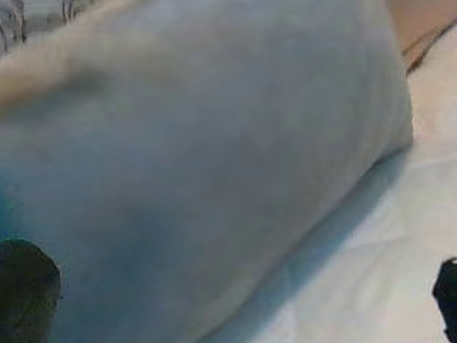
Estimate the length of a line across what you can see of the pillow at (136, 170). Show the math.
Physical span ~ 20.8 cm
Edge pixels: (64, 27), (216, 328)
Span in the image = sqrt((216 - 64)**2 + (328 - 27)**2) = 337 px
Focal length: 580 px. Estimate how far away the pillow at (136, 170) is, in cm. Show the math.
Depth = focal length * physical span / span in the image = 580 * 20.8 / 337 = 35.8 cm
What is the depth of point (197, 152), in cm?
34.1
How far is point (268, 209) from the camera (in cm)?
37.3
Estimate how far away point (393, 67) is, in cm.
44.4
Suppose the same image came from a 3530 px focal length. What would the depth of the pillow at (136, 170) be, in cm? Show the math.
Depth = focal length * physical span / span in the image = 3530 * 20.8 / 337 = 217.9 cm
